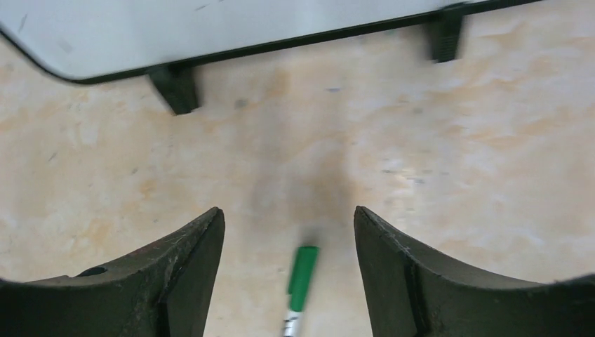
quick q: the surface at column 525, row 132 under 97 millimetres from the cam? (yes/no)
no
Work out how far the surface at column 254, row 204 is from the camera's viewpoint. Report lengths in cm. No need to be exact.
20 centimetres
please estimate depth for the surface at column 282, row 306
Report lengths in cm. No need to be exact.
20 centimetres
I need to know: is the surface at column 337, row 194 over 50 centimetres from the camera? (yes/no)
no
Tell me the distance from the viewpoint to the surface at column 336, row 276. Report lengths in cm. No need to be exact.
19 centimetres
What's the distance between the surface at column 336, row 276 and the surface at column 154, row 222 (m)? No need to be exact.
0.13 metres
